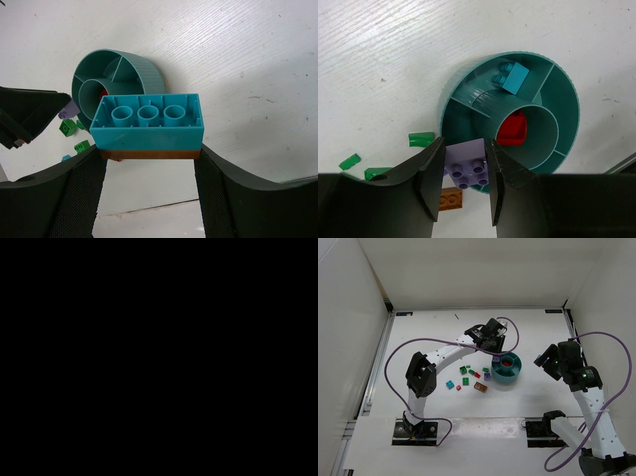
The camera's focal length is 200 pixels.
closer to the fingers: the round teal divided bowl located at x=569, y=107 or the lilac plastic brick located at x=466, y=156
lilac plastic brick
